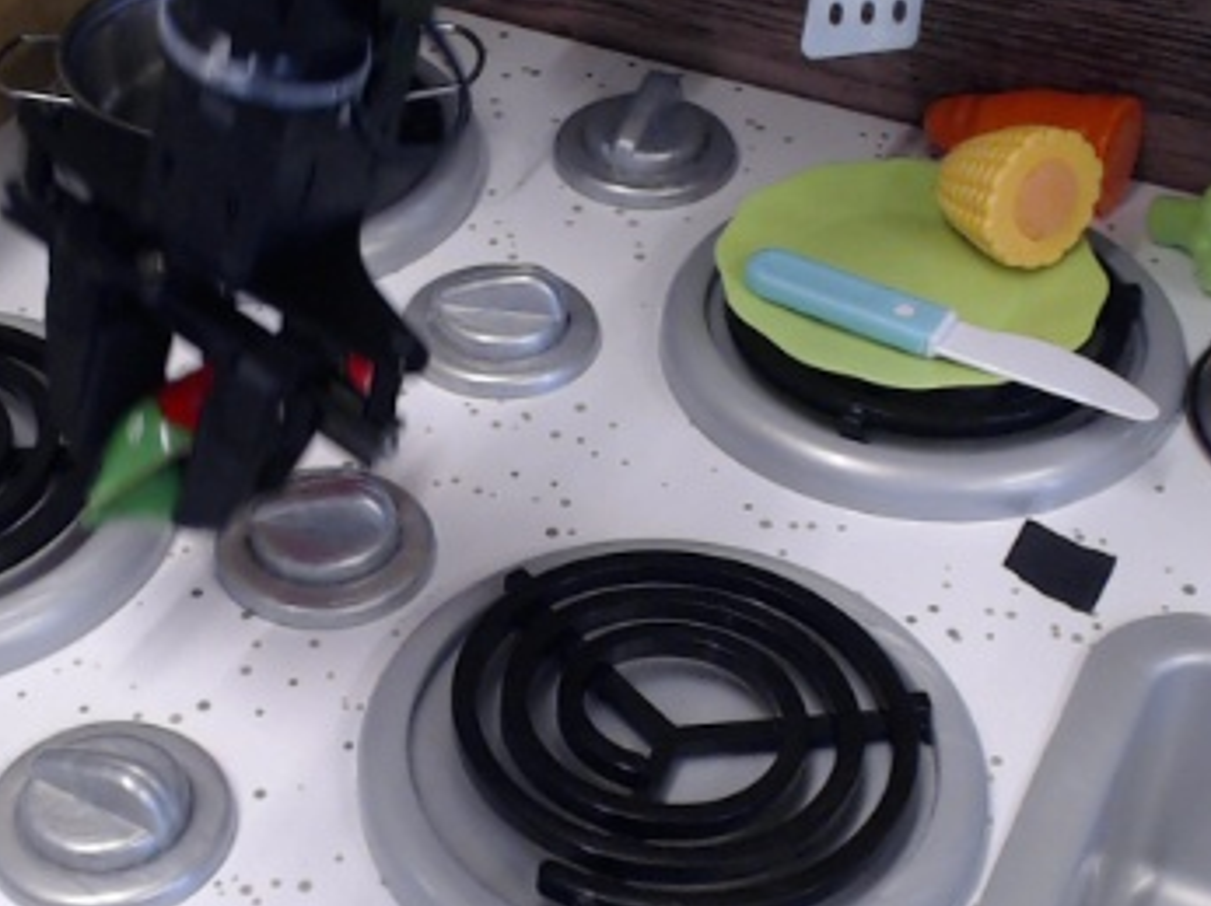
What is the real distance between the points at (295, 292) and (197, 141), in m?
0.034
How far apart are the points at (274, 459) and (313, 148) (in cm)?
8.0
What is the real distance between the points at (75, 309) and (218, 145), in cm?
5.9
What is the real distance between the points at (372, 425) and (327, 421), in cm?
1.1
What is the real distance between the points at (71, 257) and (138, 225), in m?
0.018
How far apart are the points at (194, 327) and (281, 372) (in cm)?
2.8
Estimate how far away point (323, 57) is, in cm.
39.1
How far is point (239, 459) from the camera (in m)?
0.437
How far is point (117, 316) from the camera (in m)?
0.458
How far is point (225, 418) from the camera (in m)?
0.433
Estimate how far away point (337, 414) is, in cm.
42.8
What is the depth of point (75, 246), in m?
0.434
